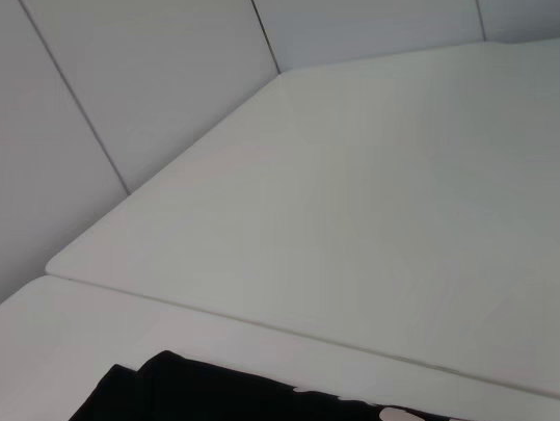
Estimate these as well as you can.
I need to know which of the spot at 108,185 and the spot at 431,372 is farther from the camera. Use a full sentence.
Of the two, the spot at 108,185 and the spot at 431,372, the farther is the spot at 108,185.
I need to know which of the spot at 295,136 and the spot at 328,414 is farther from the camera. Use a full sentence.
Of the two, the spot at 295,136 and the spot at 328,414, the farther is the spot at 295,136.
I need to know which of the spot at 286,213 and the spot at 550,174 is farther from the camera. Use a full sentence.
Of the two, the spot at 286,213 and the spot at 550,174, the farther is the spot at 286,213.
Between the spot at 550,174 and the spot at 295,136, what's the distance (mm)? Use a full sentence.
A straight line from the spot at 550,174 to the spot at 295,136 would be 375 millimetres long.
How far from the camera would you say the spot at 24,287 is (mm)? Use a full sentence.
The range from the camera to the spot at 24,287 is 795 millimetres.
